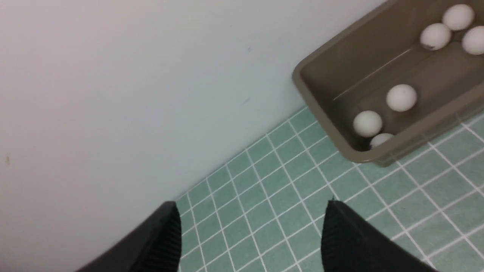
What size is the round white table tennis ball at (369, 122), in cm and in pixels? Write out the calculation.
Real span ≈ 4.0 cm
Edge pixels: (355, 130), (380, 117)
Span in the image = √((380 - 355)² + (130 - 117)²) = 28 px
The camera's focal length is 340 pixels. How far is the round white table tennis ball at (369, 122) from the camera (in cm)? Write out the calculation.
Depth = focal length × real span / span in the image = 340 × 4.0 / 28 = 48.6 cm
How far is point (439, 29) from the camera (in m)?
0.52
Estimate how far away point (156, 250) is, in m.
0.09
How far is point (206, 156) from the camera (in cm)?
63.0
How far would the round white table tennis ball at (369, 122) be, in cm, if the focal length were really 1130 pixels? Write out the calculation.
Depth = focal length × real span / span in the image = 1130 × 4.0 / 28 = 161.4 cm
